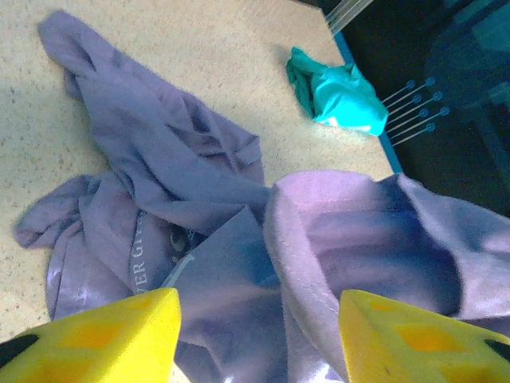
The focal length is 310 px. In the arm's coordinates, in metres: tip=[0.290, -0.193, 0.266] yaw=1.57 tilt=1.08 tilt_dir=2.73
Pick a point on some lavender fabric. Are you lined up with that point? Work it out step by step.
Lavender fabric: pixel (291, 266)
Where the gripper would land, going straight down: (93, 329)
Offset right in the image ≈ 0.021 m
Offset up in the image ≈ 0.016 m
Image right, in the arm's axes = (cos(yaw), sin(yaw)) = (cos(1.57), sin(1.57)) = (0.001, 1.000)
Image up, in the arm's axes = (-sin(yaw), cos(yaw)) = (-1.000, 0.001)
Move = offset right · image right + offset up · image up = 0.021 · (0.001, 1.000) + 0.016 · (-1.000, 0.001) = (-0.016, 0.021) m
Target = tip + move = (0.290, -0.193) + (-0.016, 0.021) = (0.274, -0.172) m
Distance to move = √((-0.016)² + 0.021²) = 0.026 m
Lined up (within 0.02 m)? 0.026 ≥ 0.02, so no
